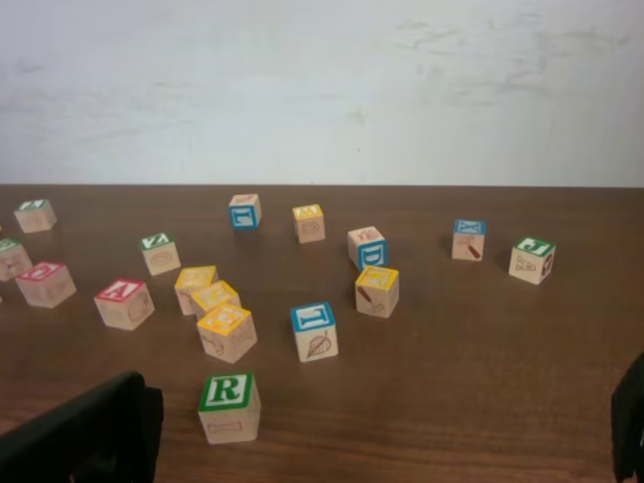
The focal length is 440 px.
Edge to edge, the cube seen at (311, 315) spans 29 mm.
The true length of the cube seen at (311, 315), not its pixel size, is 42 mm.
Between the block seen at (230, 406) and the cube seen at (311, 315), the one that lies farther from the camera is the cube.
